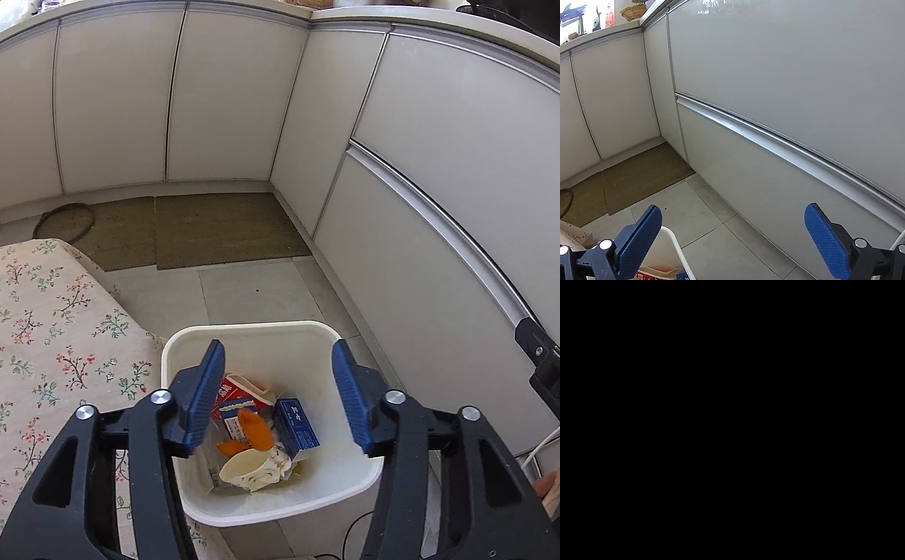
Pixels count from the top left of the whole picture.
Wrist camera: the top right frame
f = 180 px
Q1. Which lies at a shorter distance from the camera: the point at <737, 253> or the bin at pixel <686, 268>?
a. the bin at pixel <686, 268> b. the point at <737, 253>
A1. a

Q2. Tell me the distance from the camera to the point at <869, 65>.
a. 14.1 cm b. 29.1 cm c. 59.9 cm d. 123.2 cm
A2. a

Q3. Are the camera and the point at <741, 132> less than 20 cm apart?
a. Yes b. No
A3. b

Q4. I'm checking: the point at <881, 191> further than 7.3 cm from the camera?
a. No b. Yes
A4. b

Q5. Looking at this photo, what's the depth of the point at <721, 144>?
a. 46.0 cm b. 23.8 cm
A5. a

